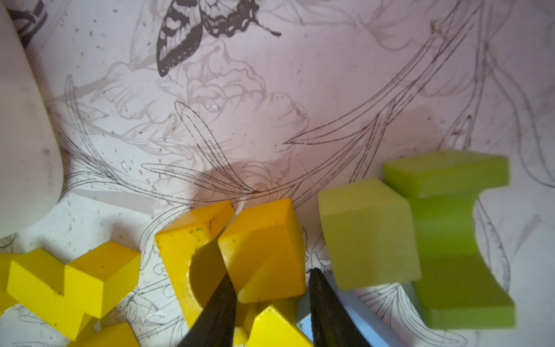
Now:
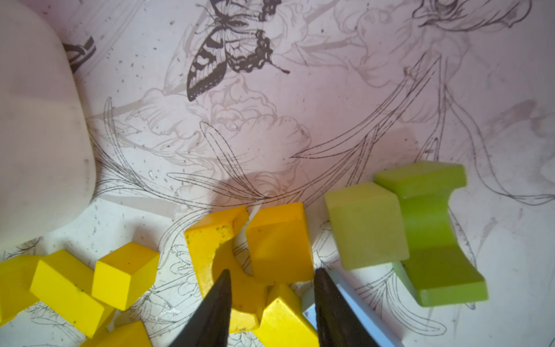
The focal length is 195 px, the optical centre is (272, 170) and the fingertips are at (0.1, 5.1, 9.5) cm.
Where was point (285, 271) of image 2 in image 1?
[271, 284]
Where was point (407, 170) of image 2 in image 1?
[427, 160]
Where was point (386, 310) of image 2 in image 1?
[396, 320]
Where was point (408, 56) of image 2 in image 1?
[437, 5]
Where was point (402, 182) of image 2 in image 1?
[419, 176]
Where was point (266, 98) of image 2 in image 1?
[252, 69]
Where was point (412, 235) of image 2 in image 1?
[427, 242]
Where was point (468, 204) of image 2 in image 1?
[506, 197]
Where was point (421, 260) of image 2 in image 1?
[436, 273]
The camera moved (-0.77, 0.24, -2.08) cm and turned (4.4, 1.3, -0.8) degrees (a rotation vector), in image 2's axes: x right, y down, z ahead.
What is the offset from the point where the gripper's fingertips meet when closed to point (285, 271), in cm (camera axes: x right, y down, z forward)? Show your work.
In image 1: (271, 284)
Lens distortion: small
Without the rotation = (271, 284) rotated by (-4.4, -1.3, 0.8) degrees = (265, 305)
Parallax in y = 305 − 271 = 34 px
Pixels from centre = 305 − 170 = 135 px
Depth = (focal length × move down − pixels from centre × move ahead) / parallax = (195 × 0.24 − 135 × (-2.08)) / 34 = (46.8 − (-280.8)) / 34 = 327.6 / 34 = 9.6 cm
Right of the camera ≈ 0.7 cm
Down from the camera ≈ 4.7 cm
Offset = (right, down, depth) − fingertips = (0.7, 4.7, 9.6) − (0.1, 5.1, 9.5) = (0.6, -0.4, 0.1) cm
Would closing now pinch that exact spot? yes
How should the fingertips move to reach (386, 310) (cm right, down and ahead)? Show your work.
In image 1: (396, 320)
Lens distortion: small
Without the rotation = (396, 320) rotated by (-4.4, -1.3, 0.8) degrees = (395, 345)
Parallax in y = 345 − 310 = 35 px
Pixels from centre = 345 − 170 = 175 px
Depth = (focal length × move down − pixels from centre × move ahead) / parallax = (195 × 0.24 − 175 × (-2.08)) / 35 = (46.8 − (-364)) / 35 = 410.8 / 35 = 11.7 cm
Right of the camera ≈ 6.9 cm
Down from the camera ≈ 7.9 cm
Offset = (right, down, depth) − fingertips = (6.9, 7.9, 11.7) − (0.1, 5.1, 9.5) = (6.8, 2.8, 2.2) cm
Would closing now pinch that exact spot? no
